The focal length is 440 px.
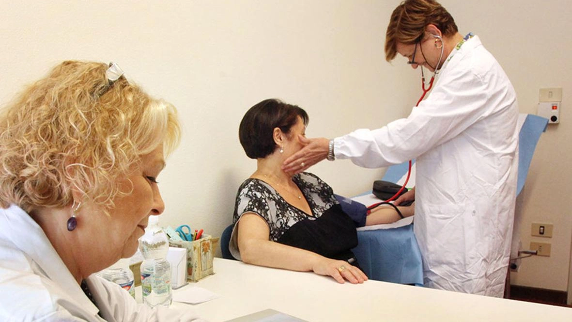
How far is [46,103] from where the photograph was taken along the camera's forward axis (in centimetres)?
65

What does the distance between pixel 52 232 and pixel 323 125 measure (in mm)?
2039

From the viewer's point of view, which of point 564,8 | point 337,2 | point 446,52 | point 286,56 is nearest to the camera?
point 446,52

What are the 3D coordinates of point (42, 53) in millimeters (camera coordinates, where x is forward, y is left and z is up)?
(1157, 642, 284)

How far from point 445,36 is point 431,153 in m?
0.51

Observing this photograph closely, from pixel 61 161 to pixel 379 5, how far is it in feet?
10.2

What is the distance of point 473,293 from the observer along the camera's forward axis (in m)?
1.66

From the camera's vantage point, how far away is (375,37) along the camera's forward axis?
3258mm

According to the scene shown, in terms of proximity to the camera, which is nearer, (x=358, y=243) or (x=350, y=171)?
(x=358, y=243)

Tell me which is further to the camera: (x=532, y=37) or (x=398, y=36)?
(x=532, y=37)

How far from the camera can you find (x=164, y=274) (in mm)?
1194

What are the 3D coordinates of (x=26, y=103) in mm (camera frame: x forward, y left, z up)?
(661, 391, 87)

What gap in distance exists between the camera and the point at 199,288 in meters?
1.33

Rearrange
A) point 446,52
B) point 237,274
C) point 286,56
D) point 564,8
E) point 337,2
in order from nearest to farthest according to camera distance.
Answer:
point 237,274 → point 446,52 → point 286,56 → point 337,2 → point 564,8

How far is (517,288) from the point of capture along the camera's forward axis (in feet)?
11.6

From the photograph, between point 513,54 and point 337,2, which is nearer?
point 337,2

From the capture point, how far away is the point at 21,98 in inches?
27.2

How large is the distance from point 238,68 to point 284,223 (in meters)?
0.71

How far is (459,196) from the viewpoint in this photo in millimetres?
1690

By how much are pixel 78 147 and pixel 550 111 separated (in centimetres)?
359

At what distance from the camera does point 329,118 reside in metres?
2.67

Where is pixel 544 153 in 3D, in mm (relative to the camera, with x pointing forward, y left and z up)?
(3424, -2015, 55)

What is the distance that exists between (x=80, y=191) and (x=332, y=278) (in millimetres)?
947
